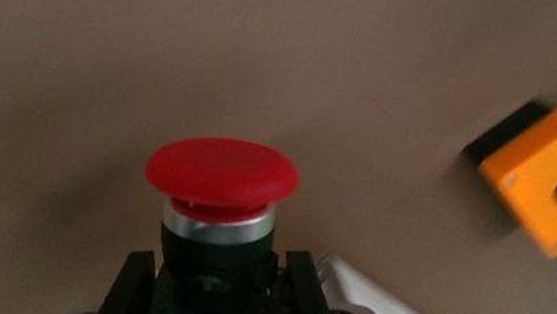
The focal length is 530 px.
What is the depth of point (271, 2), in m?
0.39
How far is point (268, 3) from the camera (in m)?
0.39
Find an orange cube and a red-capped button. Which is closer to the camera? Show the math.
Orange cube: at (556, 175), depth ≈ 36.2 cm
Red-capped button: at (221, 175), depth ≈ 12.5 cm
Comparison: 12.5 < 36.2
Answer: red-capped button
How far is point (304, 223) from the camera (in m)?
0.43
